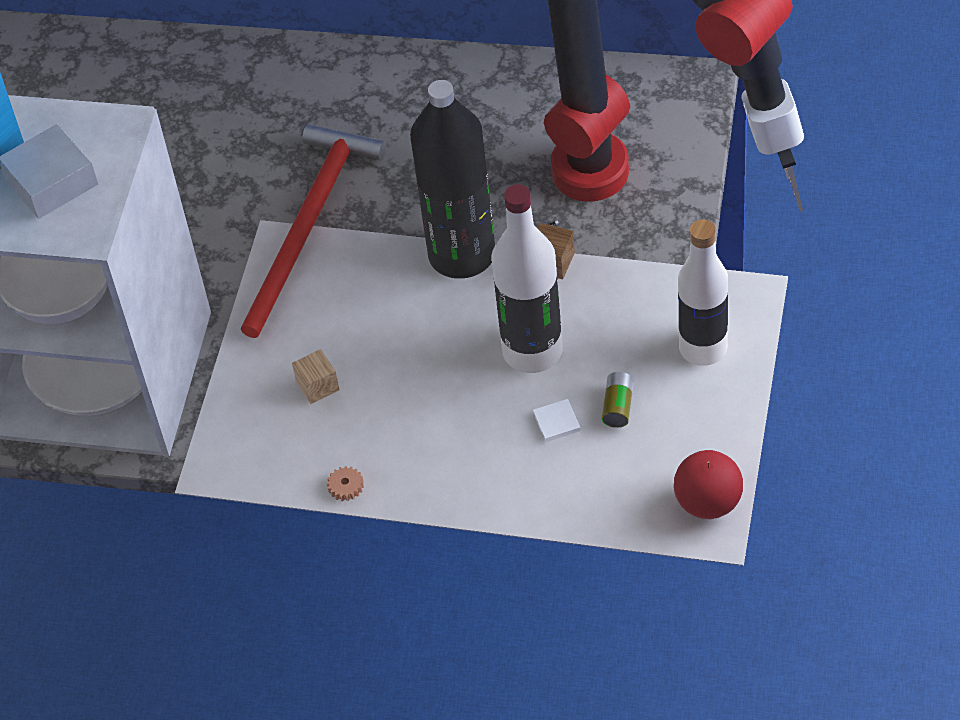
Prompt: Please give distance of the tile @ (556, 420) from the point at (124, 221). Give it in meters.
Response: 0.59 m

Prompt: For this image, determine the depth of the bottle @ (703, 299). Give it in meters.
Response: 2.94 m

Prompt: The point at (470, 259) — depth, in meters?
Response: 3.13 m

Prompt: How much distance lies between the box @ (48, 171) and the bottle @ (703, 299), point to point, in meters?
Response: 0.78 m

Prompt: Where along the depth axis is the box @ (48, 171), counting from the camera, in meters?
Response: 2.75 m

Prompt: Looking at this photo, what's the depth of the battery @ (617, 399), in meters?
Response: 2.99 m

